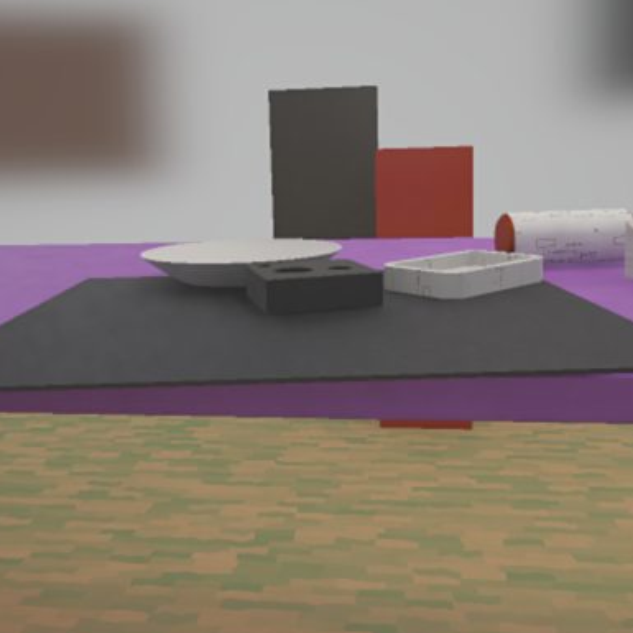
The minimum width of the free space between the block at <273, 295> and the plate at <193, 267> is 0.2 in.
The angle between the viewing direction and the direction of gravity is 78°.
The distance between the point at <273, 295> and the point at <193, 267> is 4.9 in.
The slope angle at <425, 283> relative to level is 90°.
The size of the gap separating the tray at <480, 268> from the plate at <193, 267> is 2.3 in.
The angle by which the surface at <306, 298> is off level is 90°.
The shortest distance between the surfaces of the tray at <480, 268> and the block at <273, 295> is 1.0 in.
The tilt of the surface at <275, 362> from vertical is 90°.
